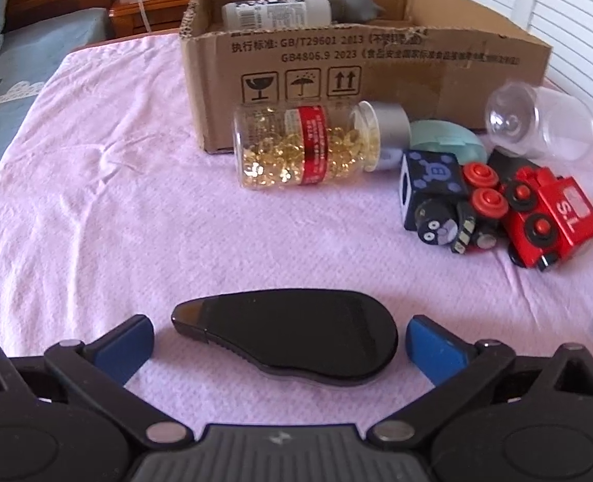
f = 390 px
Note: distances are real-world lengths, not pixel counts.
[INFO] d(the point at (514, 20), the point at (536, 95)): 55.6 centimeters
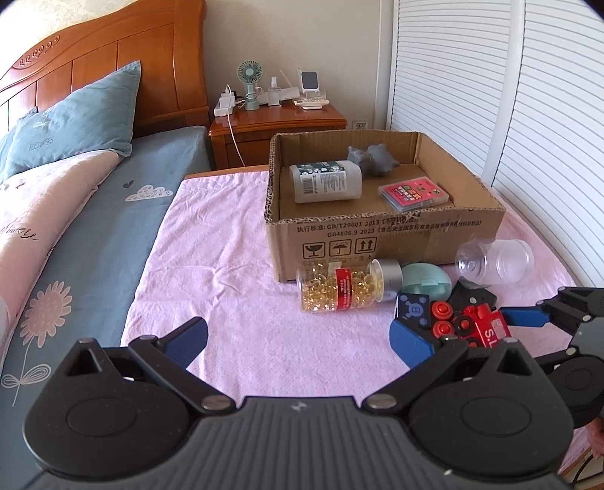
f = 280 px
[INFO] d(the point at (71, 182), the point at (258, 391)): 69.5 centimeters
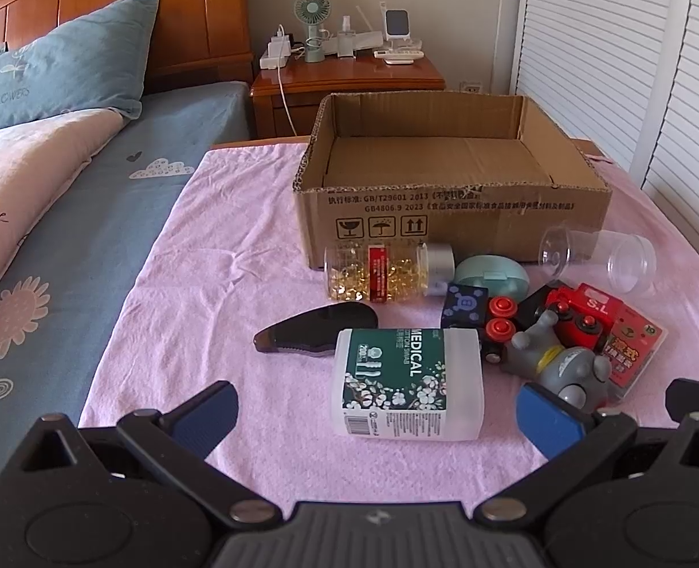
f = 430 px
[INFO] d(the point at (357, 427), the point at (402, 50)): 110.1 centimeters
